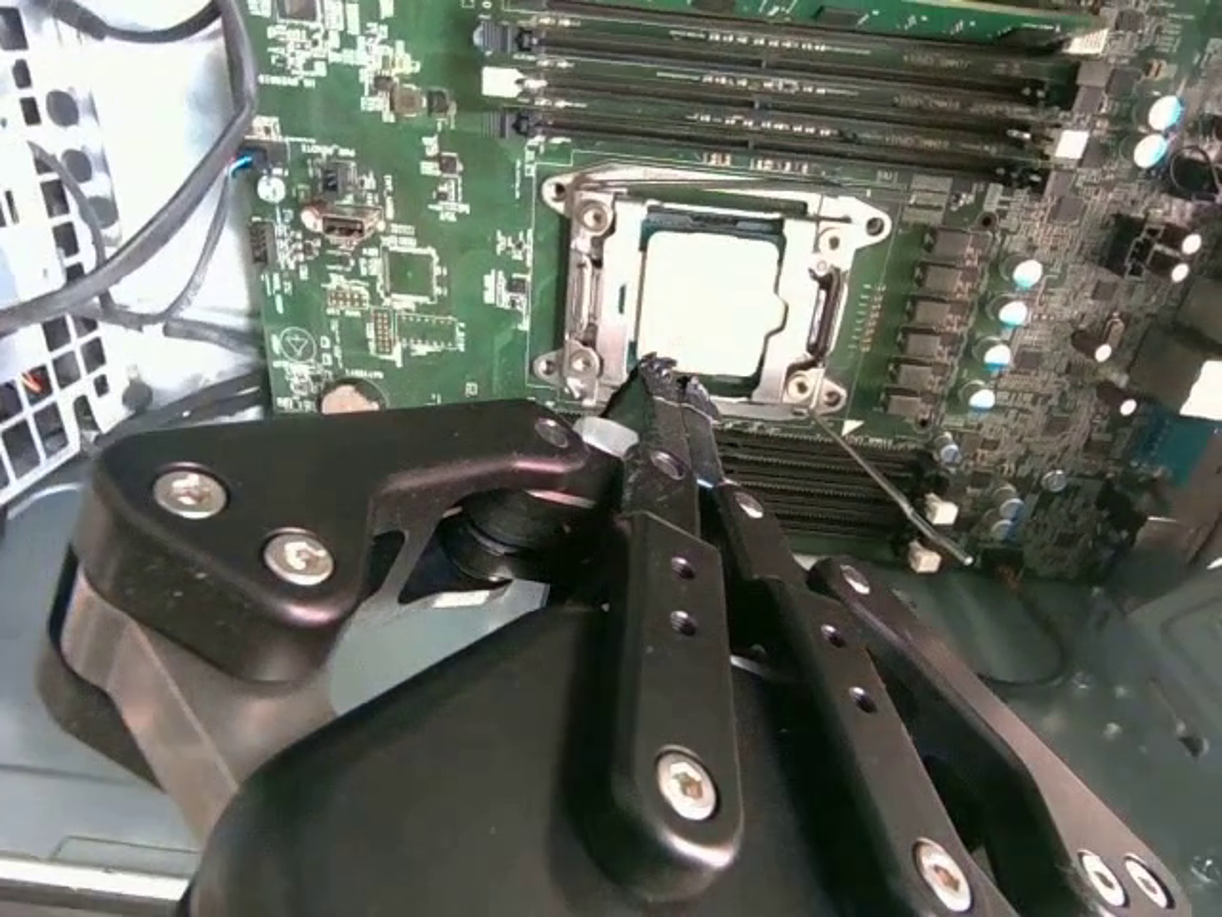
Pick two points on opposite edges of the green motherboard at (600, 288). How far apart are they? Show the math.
Physical size ≈ 28.6 cm
Edge pixels: (262, 288), (1188, 288)
Size in the image = 1188 − 262 = 926 px
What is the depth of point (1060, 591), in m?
0.270
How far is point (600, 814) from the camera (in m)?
0.061
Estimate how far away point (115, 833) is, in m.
0.160
